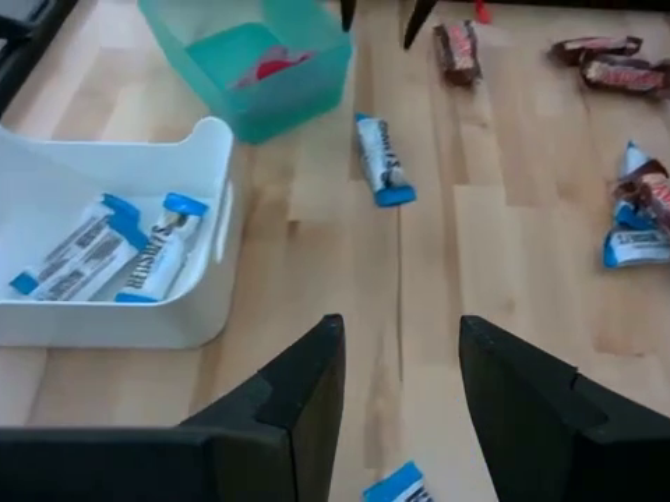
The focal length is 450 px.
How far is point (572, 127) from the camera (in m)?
0.421
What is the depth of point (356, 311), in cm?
31.5
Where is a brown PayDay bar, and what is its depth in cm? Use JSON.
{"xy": [620, 74], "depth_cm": 43.3}
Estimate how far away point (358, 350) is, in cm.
30.1
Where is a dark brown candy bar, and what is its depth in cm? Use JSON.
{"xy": [452, 34], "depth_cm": 45.8}
